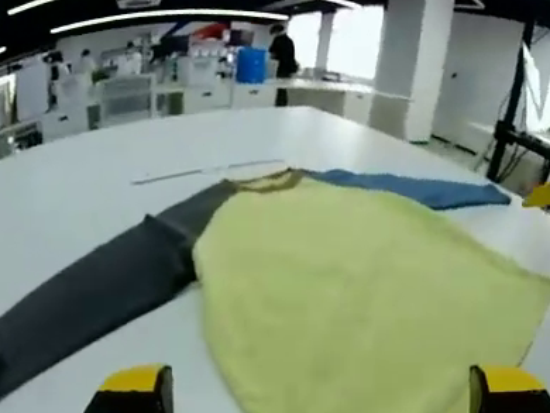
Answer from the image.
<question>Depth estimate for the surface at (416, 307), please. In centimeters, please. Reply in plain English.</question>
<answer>24.1 centimetres from the camera.</answer>
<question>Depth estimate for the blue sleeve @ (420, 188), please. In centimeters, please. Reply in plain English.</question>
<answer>50.2 centimetres from the camera.</answer>
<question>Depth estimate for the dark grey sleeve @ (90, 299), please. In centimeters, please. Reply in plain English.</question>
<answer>23.7 centimetres from the camera.</answer>
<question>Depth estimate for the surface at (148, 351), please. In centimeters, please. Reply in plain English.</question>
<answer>19.6 centimetres from the camera.</answer>
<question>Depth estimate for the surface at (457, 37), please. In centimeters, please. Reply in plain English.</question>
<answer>390.2 centimetres from the camera.</answer>
